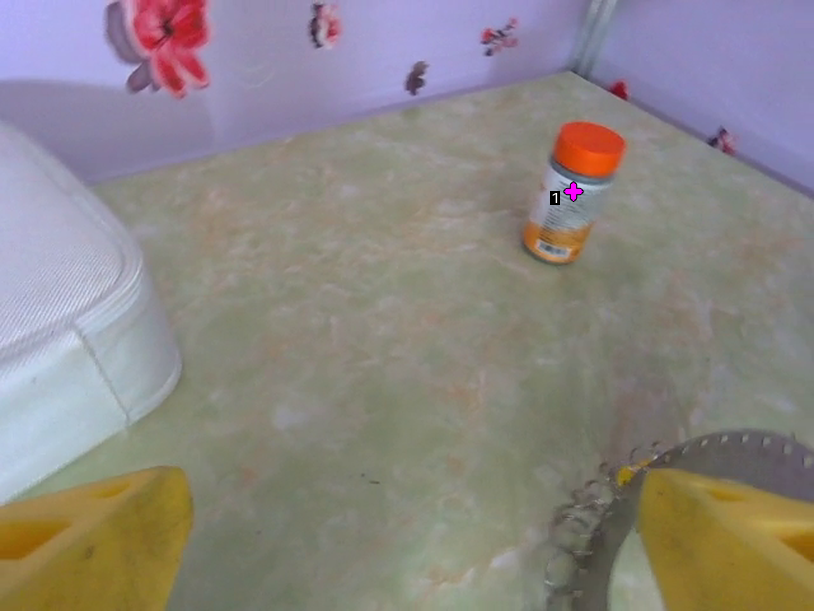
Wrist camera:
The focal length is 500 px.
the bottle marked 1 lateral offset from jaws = 0.121 m to the right
